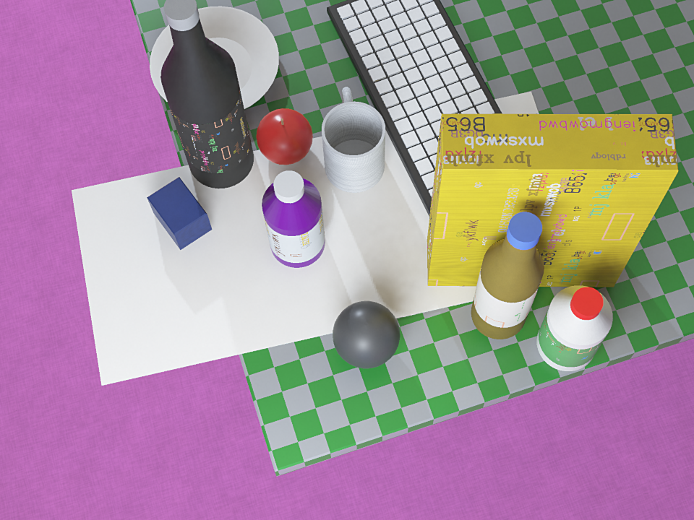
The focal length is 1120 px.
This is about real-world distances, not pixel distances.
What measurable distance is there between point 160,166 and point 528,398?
2.911 feet

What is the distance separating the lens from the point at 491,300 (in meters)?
1.117

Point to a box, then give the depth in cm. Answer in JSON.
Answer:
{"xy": [551, 180], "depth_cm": 99.0}

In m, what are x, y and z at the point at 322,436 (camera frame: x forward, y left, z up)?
(1.177, 0.026, -0.185)

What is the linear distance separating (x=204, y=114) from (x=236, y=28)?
26.4 cm

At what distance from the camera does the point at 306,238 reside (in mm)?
1180

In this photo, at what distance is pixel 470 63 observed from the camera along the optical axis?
132.7 cm

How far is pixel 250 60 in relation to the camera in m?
1.349

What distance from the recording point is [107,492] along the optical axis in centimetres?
208.2

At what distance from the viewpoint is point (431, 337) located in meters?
1.216

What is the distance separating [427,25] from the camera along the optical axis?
1345mm

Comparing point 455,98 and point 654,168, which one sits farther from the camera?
point 455,98

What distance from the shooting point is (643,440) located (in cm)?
209.8

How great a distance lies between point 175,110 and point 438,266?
31.7 cm

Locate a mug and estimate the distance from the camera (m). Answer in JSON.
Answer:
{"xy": [353, 138], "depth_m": 1.299}

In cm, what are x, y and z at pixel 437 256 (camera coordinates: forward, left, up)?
(115.7, -9.3, 0.3)

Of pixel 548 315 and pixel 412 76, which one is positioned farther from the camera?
pixel 412 76

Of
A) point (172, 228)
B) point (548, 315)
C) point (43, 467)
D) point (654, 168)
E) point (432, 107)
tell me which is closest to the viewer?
point (654, 168)

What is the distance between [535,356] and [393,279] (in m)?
0.175
